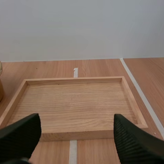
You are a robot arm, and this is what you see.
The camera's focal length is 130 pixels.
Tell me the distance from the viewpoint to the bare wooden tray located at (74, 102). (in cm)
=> 29.5 cm
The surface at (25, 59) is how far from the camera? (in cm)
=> 48.1 cm
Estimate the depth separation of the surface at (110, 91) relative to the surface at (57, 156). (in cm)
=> 11.0 cm
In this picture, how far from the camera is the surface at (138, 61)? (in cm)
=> 46.3 cm
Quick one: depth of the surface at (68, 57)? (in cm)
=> 47.8 cm
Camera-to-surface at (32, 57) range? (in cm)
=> 47.8 cm
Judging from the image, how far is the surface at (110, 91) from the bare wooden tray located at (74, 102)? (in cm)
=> 9.2 cm
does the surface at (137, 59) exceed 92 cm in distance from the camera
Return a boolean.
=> False
